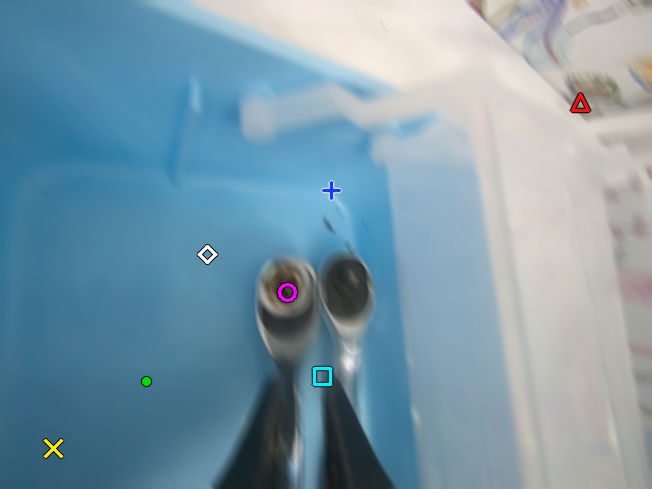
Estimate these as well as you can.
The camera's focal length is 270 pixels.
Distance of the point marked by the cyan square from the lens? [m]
0.128

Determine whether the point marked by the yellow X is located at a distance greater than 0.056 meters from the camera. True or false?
True.

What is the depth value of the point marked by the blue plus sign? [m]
0.142

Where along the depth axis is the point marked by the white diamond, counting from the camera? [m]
0.110

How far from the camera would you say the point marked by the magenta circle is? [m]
0.116

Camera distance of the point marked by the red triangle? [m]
0.479

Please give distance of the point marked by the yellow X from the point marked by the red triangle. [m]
0.693

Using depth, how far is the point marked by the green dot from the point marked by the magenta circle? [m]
0.059

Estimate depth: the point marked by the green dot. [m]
0.094

